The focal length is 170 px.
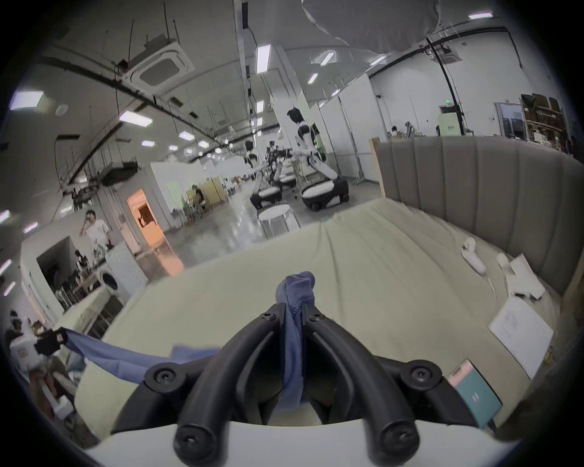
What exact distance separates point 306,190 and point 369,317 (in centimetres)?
237.2

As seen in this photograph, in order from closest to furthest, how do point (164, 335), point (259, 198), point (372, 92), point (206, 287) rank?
point (164, 335), point (206, 287), point (372, 92), point (259, 198)

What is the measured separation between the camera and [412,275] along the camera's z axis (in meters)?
0.416

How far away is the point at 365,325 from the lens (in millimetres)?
349

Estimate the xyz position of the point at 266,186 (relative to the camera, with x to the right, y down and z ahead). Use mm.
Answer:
(-654, -1220, 4300)

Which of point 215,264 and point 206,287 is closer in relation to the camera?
point 206,287

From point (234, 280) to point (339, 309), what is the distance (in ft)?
1.566

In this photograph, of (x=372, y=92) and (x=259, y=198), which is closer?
(x=372, y=92)

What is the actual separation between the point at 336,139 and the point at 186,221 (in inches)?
251.32

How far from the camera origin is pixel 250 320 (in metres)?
0.481

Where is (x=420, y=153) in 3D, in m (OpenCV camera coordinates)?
(0.550, -0.342, 0.558)

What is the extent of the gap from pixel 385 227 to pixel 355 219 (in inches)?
8.17

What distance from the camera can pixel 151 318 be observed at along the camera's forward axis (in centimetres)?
60.0

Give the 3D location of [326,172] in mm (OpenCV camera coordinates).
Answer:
(521, -915, 2449)

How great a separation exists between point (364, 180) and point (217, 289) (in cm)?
328.2

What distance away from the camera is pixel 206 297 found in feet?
2.152

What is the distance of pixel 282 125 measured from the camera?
5198 millimetres

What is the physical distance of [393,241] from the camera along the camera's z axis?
0.587m

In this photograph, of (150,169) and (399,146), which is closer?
(399,146)

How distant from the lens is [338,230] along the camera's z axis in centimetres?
82.4

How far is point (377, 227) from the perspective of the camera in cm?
71.6

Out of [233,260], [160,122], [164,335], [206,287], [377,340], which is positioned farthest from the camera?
[160,122]

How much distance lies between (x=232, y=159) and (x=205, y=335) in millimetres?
7929
